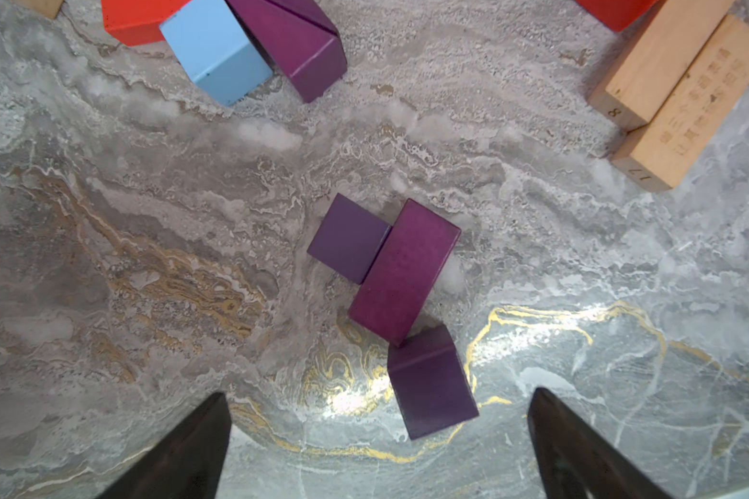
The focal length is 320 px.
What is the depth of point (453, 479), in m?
0.161
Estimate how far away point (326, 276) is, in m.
0.165
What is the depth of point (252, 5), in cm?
13.8
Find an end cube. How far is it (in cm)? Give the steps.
Pixel: (432, 383)
Endpoints: (394, 393), (462, 368)
Size in the image = √((462 − 394)² + (393 − 368)²) = 72 px
Physical size ≈ 3.0 cm
Depth = focal length × physical size ÷ size in the image = 320 × 3.0 ÷ 72 = 13.3 cm
